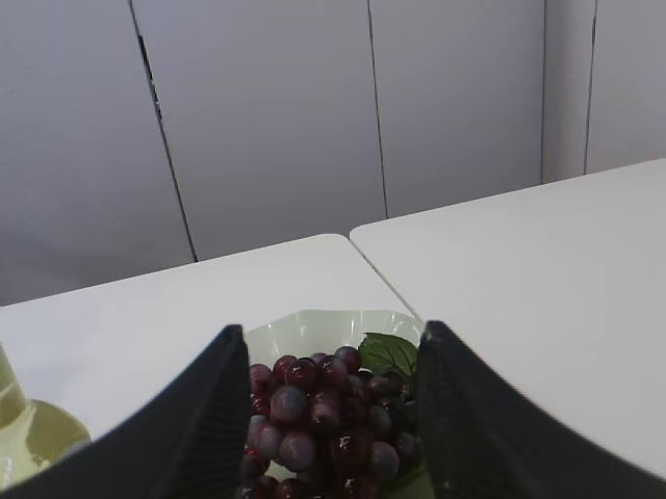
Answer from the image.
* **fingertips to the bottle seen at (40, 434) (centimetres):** 14.4
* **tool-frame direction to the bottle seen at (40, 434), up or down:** down
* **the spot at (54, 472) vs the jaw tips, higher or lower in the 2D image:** lower
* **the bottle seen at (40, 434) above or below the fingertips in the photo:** below
